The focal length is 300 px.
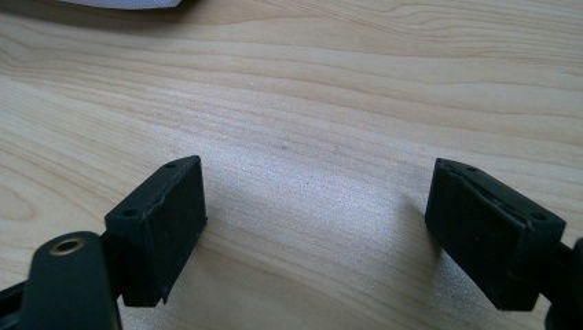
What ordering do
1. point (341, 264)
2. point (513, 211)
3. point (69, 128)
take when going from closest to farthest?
point (513, 211), point (341, 264), point (69, 128)

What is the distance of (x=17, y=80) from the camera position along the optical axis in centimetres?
13.1

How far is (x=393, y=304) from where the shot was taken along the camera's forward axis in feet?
0.295

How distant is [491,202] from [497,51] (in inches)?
4.32

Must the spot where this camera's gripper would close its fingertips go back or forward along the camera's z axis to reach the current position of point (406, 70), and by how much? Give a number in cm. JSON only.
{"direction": "forward", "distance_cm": 2.2}

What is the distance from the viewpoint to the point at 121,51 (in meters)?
0.139

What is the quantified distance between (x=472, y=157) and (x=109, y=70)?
158 mm

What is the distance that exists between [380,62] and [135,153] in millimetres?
111

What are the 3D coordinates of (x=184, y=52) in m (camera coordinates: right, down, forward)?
(-0.050, -0.052, 0.139)

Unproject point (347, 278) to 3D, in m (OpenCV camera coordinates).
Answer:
(0.018, 0.036, 0.093)

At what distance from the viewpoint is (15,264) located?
9.5cm

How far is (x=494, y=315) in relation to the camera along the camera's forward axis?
3.46 inches

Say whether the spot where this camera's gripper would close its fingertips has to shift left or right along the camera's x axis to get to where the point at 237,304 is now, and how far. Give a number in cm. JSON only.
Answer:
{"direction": "left", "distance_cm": 2.5}

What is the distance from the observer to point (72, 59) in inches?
5.39

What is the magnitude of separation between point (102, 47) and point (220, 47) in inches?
2.22

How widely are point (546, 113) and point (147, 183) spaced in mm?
152

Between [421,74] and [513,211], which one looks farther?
[421,74]

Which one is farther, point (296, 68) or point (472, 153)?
point (296, 68)

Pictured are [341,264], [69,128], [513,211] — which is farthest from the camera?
[69,128]

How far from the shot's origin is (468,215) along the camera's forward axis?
7.4 centimetres

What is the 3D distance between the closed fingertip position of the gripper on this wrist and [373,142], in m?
0.028

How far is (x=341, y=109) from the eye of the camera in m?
0.124

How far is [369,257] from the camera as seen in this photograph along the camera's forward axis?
3.79 inches

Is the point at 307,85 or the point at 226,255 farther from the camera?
the point at 307,85

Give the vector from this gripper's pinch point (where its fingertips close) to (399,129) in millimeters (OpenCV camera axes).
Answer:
(35, -20, 7)

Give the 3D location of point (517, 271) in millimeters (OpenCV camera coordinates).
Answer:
(47, 22, 61)
